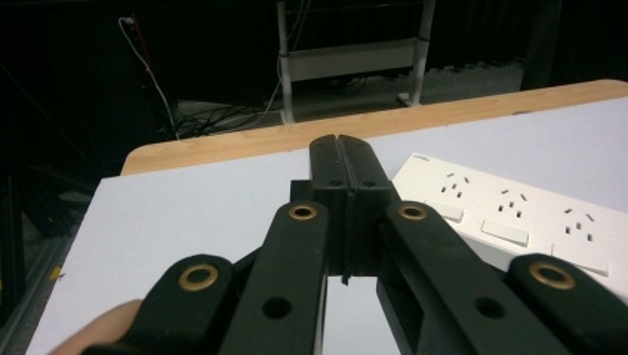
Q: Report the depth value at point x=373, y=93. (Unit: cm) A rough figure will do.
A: Around 215 cm.
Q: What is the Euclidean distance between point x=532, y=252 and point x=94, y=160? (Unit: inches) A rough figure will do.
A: Roughly 56 in in a straight line.
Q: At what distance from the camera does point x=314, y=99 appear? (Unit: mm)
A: I'd say 2095 mm.
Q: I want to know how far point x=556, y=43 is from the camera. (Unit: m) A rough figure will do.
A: The camera is 1.15 m from point x=556, y=43.
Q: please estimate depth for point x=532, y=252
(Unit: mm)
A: 223 mm, roughly.
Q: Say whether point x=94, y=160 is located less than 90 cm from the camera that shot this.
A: Nope
